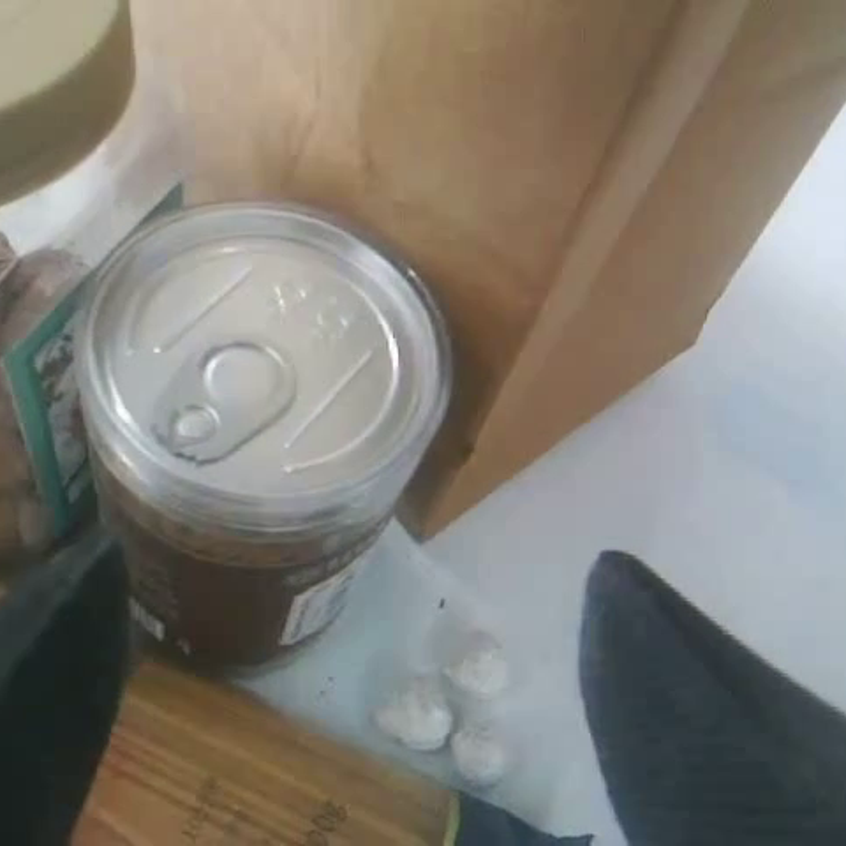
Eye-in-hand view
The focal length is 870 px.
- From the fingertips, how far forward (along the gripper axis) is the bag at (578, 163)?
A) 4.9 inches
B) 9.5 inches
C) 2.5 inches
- C) 2.5 inches
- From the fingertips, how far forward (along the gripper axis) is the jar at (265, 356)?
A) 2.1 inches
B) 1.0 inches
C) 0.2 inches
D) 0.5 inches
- A) 2.1 inches
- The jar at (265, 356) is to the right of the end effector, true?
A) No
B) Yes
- A) No
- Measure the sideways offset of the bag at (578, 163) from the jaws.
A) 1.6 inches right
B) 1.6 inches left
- A) 1.6 inches right
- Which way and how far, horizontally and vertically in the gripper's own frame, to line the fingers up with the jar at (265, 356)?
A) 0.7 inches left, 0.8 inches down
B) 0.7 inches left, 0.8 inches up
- B) 0.7 inches left, 0.8 inches up
